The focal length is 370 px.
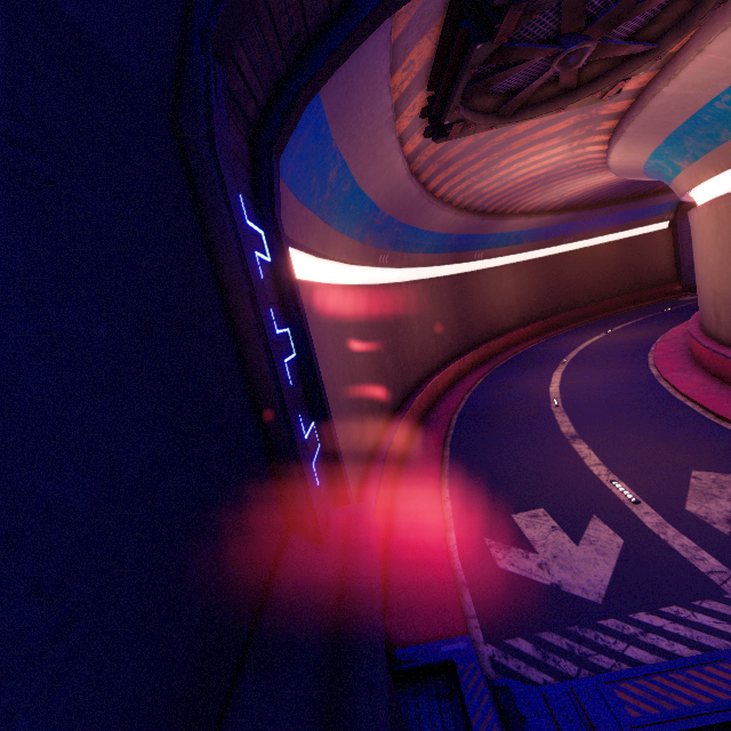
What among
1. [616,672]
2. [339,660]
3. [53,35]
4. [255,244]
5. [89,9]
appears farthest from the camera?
[616,672]

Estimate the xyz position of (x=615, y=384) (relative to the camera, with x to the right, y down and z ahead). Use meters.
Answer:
(12.81, 0.97, 18.77)

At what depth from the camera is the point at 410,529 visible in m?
10.7

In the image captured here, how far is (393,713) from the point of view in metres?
4.47

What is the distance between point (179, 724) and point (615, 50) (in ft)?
43.3

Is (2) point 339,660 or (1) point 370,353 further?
(1) point 370,353

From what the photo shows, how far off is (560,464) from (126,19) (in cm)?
1420

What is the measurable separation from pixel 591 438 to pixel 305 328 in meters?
13.0

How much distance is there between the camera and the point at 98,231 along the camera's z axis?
184 cm

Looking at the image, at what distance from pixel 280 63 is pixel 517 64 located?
6.85 m

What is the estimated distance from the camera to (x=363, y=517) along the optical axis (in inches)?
176

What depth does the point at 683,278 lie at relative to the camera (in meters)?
42.1

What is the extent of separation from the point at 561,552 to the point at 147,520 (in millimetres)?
9708

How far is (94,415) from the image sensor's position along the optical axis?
155 centimetres

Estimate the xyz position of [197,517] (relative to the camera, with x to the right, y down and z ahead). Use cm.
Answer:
(-97, 88, 211)

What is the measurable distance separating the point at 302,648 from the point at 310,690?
259 millimetres

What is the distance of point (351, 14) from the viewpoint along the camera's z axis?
486 cm

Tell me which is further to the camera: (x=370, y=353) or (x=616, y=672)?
(x=370, y=353)

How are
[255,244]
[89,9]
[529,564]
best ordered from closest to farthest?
[89,9]
[255,244]
[529,564]

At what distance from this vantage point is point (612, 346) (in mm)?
26328

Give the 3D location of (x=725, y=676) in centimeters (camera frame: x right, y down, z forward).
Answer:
(539, 466, 547)

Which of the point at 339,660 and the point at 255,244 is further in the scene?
the point at 255,244

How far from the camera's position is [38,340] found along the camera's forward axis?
1.37 meters
